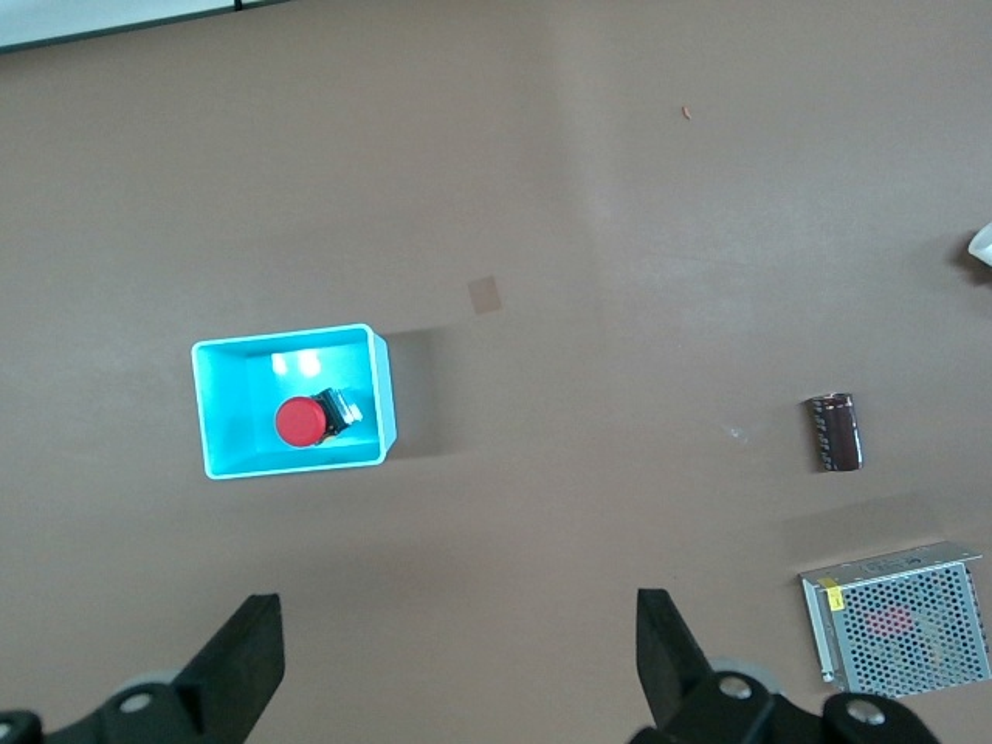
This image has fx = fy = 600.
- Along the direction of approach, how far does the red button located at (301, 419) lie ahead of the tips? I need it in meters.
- Close to 0.290 m.
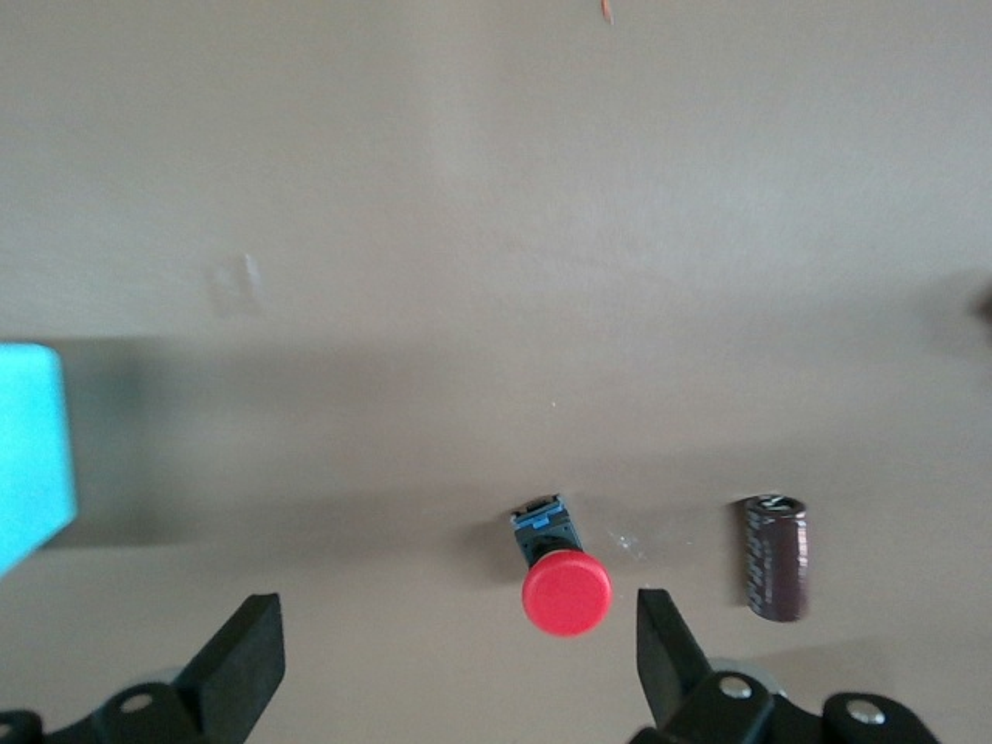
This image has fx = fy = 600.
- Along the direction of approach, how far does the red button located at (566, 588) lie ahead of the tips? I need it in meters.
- Close to 0.088 m.
